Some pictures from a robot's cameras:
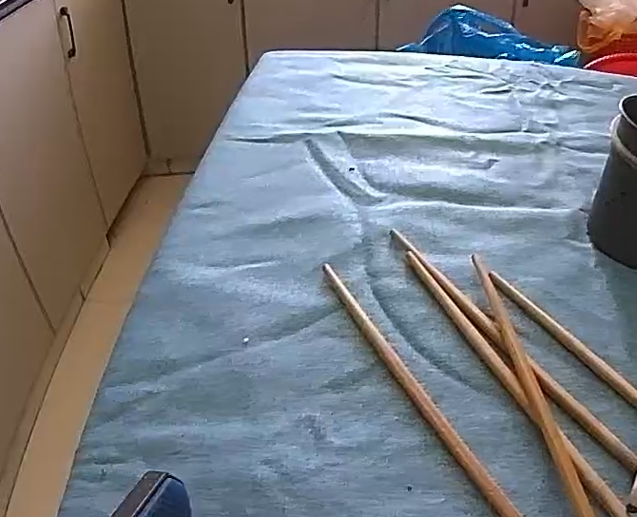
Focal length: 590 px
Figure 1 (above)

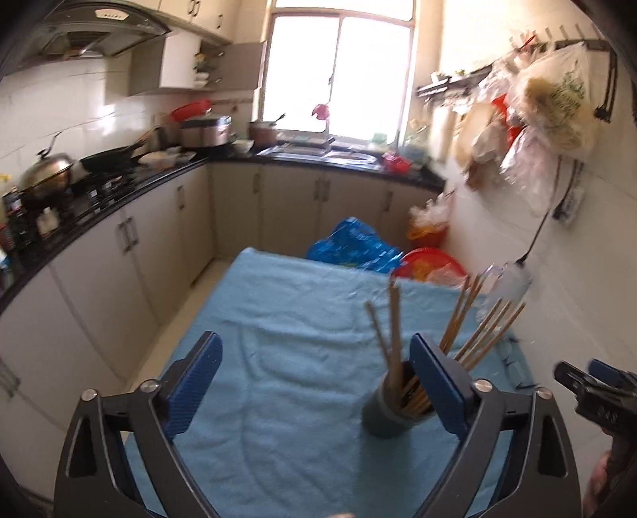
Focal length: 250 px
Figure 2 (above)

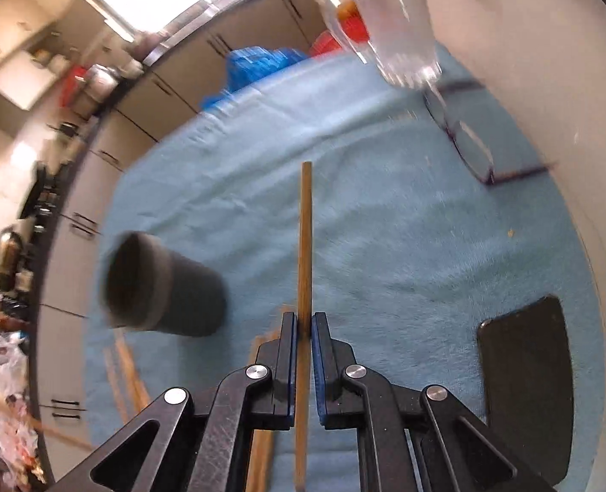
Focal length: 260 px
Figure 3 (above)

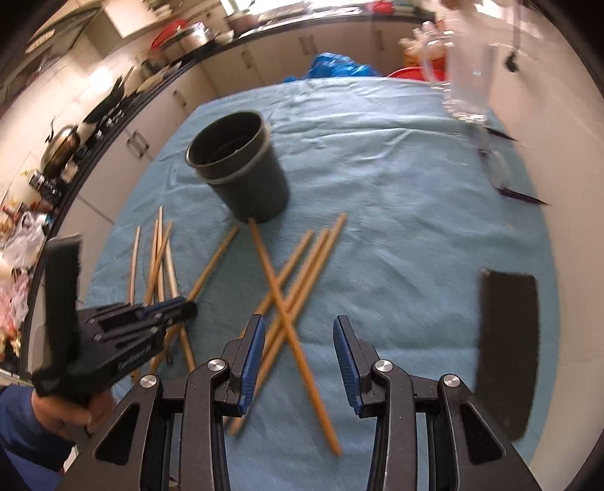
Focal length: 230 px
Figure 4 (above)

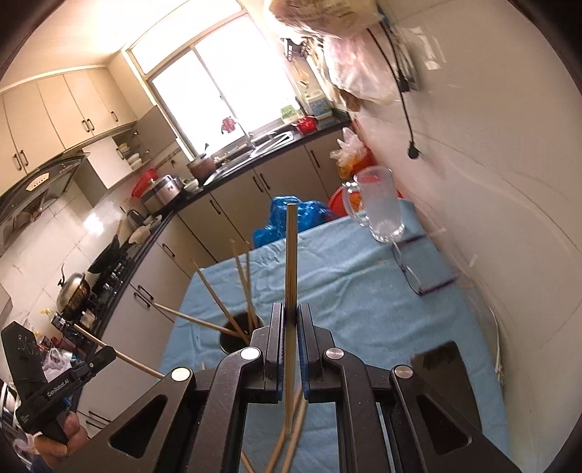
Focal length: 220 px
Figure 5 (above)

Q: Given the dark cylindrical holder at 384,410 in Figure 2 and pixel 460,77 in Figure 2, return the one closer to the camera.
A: The dark cylindrical holder at 384,410 in Figure 2.
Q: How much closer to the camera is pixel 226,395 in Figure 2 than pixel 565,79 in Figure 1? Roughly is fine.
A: 32 cm.
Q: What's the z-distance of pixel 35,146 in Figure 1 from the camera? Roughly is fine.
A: Roughly 116 cm.
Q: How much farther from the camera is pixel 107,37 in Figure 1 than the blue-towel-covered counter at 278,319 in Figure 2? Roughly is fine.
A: 102 cm.
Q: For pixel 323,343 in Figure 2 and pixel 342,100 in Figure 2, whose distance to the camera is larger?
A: Pixel 342,100 in Figure 2.
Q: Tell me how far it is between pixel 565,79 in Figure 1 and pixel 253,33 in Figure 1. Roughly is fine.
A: Roughly 112 cm.
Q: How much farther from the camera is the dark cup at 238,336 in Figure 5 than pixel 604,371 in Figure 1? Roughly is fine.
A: 6 cm.
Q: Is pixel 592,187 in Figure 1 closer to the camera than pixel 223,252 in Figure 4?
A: No.
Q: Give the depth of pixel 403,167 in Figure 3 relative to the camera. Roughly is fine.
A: Roughly 22 cm.
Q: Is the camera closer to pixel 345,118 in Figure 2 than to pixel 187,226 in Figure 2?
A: No.
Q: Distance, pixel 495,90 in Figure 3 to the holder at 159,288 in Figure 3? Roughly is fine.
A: Roughly 40 cm.
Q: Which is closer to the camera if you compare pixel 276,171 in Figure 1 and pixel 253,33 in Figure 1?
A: Pixel 276,171 in Figure 1.
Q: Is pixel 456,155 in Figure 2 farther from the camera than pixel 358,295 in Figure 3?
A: Yes.
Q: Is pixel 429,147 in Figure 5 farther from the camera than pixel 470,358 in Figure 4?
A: Yes.
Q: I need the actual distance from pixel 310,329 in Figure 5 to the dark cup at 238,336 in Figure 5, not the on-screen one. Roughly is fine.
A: Roughly 29 cm.
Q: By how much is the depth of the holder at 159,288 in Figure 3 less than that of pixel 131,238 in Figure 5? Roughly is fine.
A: 126 cm.
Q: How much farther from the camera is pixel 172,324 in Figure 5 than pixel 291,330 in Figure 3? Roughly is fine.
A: 111 cm.
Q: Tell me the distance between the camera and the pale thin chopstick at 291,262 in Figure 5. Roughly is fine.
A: Roughly 11 cm.
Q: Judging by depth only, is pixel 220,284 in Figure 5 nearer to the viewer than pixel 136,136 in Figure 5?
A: Yes.
